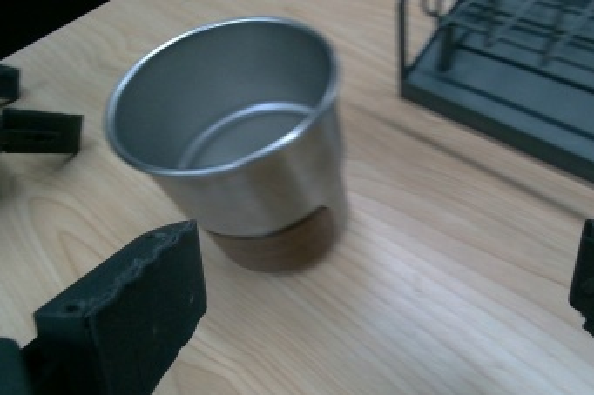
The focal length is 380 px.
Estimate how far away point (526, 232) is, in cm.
17.3
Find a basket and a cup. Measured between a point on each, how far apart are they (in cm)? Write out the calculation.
Basket: at (577, 86), depth ≈ 19.2 cm
Cup: at (234, 131), depth ≈ 16.7 cm
Gap across the image ≈ 16.9 cm
Depth gap = 19.2 - 16.7 = 2.5 cm
Distance = √(gap across the image² + depth gap²) = √(16.9² + 2.5²) = 17.1 cm
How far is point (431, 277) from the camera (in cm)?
16.6
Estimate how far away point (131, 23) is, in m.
0.323
